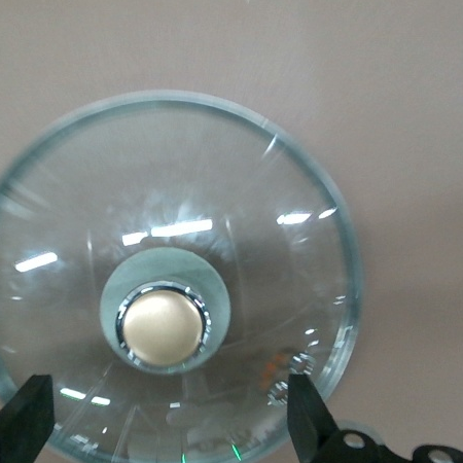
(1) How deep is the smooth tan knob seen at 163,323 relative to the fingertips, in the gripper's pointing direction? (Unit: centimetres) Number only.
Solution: 2.6
